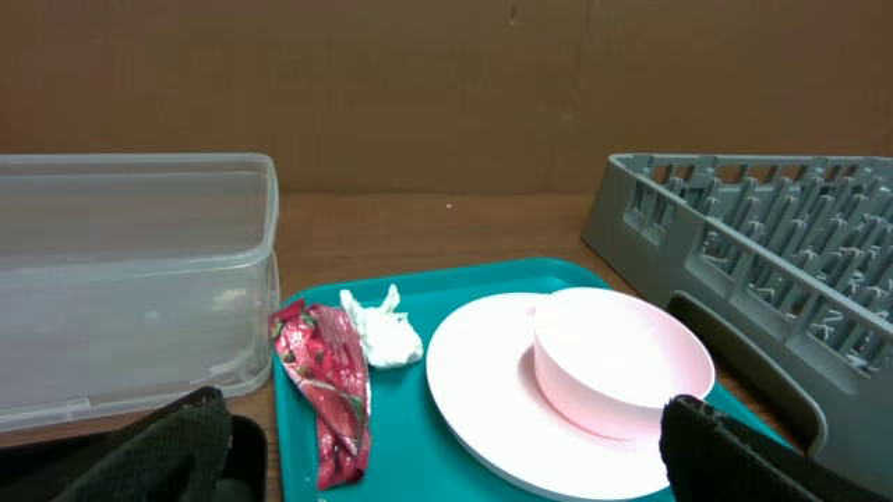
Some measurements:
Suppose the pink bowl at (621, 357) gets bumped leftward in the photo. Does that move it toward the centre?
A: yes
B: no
A
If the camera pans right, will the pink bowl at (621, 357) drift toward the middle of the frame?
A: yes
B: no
A
